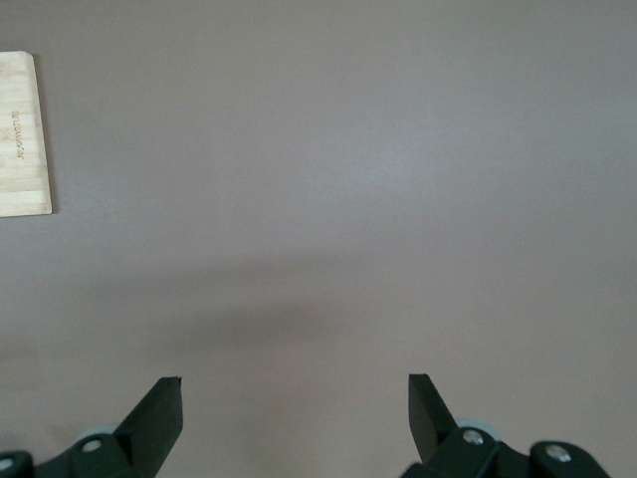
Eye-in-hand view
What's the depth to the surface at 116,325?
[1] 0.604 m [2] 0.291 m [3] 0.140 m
1
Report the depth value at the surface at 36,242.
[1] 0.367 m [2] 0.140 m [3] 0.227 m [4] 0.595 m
4
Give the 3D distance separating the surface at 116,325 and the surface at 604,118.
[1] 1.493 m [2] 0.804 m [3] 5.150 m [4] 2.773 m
2
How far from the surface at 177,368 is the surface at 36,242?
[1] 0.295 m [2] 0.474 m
1
